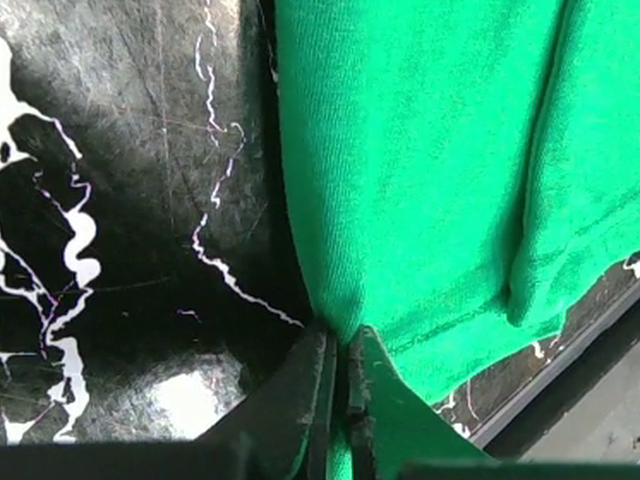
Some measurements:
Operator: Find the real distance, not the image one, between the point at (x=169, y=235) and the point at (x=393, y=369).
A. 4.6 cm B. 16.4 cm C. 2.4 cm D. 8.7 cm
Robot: A
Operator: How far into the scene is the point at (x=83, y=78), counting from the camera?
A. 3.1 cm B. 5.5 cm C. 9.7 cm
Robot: C
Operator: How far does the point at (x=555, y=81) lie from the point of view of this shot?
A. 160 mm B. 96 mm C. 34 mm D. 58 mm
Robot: A
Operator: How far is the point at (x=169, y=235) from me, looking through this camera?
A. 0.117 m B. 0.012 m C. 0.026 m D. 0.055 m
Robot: A
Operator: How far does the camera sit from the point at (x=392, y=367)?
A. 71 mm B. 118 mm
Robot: B
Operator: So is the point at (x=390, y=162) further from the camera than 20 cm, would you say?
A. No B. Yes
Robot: A
